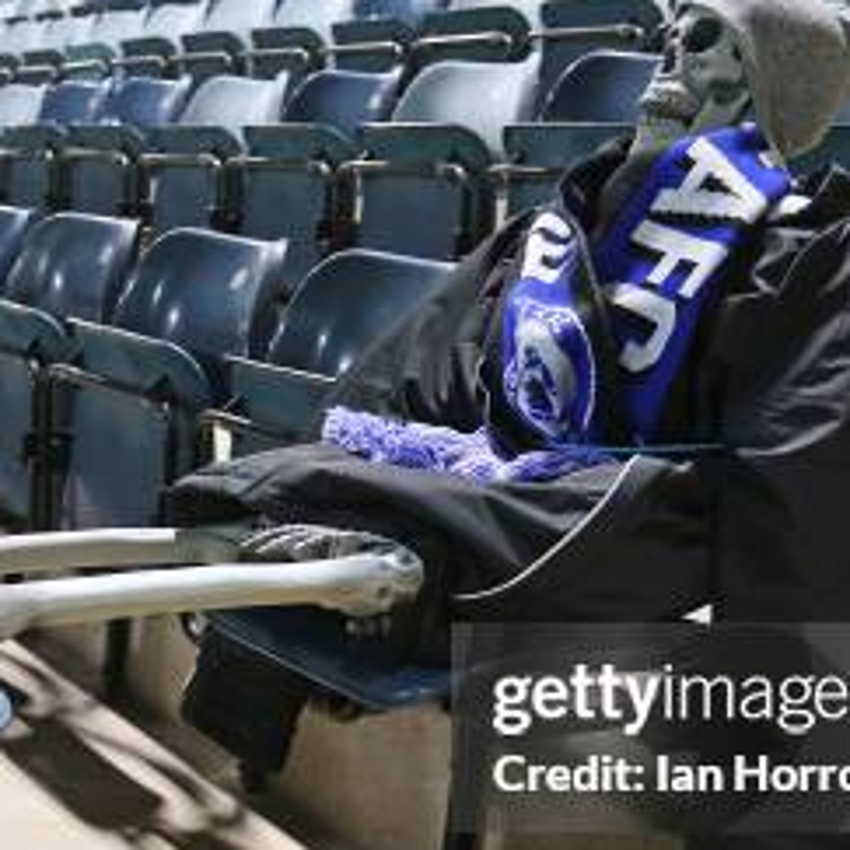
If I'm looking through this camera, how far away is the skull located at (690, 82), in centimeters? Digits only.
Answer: 223.6
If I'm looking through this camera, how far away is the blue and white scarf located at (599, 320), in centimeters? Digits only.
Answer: 216.1
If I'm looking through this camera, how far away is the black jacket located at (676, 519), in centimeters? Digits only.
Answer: 206.2
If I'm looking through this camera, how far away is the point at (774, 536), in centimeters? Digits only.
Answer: 199.1
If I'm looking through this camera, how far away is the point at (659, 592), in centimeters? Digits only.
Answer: 209.0
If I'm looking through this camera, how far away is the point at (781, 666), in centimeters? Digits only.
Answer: 201.8
